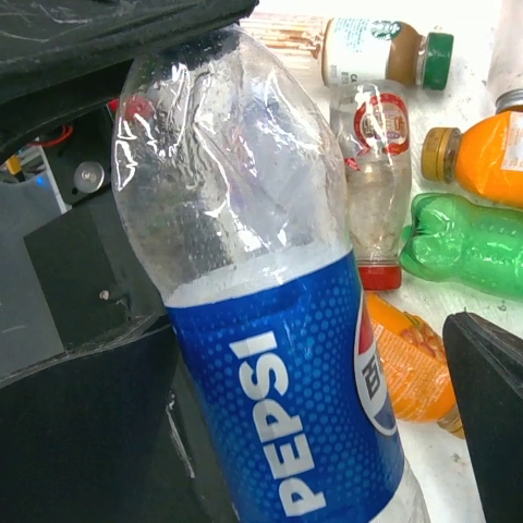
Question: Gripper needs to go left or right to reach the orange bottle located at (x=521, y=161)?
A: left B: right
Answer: B

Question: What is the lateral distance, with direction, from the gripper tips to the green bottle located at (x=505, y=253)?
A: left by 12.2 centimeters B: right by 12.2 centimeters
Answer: B

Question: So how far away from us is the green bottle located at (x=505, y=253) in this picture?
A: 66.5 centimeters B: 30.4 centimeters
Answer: B

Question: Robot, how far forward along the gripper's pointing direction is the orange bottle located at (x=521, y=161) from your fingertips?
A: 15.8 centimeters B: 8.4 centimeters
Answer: A

